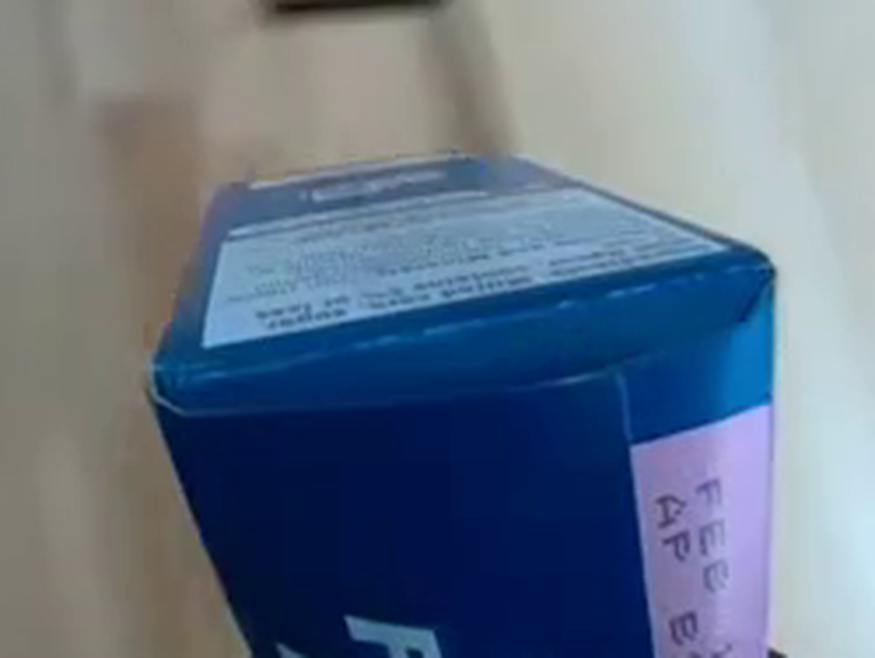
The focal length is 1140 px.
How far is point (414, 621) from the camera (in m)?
0.073
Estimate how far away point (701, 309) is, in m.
0.068
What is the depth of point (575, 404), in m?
0.067
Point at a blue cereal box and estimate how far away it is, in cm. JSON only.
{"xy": [484, 512], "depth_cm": 6.9}
